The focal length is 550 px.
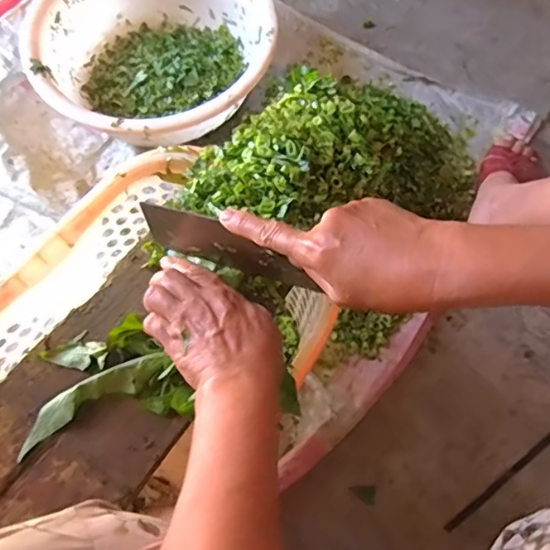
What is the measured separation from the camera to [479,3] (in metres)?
0.98

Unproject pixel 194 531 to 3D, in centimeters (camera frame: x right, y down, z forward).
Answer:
(-4.3, 13.7, 30.0)

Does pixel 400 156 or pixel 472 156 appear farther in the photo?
pixel 472 156

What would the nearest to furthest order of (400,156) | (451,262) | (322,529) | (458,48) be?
(451,262) → (322,529) → (400,156) → (458,48)

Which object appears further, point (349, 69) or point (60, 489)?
point (349, 69)

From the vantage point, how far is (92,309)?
0.51m

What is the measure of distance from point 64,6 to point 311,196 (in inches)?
23.59

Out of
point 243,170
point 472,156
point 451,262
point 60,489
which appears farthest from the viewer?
point 472,156

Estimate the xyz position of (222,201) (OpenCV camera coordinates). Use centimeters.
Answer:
(-5.0, -7.0, 52.2)

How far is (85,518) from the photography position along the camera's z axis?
0.34 metres

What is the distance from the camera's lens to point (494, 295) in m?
0.33

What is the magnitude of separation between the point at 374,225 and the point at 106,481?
300 millimetres

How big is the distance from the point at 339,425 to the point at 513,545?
330 millimetres

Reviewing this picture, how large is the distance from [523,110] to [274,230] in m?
0.67

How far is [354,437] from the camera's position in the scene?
71.2cm

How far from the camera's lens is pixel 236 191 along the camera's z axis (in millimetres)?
521

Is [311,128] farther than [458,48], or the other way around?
[458,48]

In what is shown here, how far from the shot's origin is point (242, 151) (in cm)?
55.1

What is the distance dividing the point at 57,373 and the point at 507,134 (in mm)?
740

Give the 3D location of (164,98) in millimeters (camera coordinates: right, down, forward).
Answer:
(-171, -274, 850)

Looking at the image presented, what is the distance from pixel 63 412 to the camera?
46.4 centimetres

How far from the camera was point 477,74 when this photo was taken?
92.0 cm

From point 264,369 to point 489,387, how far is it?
457 mm
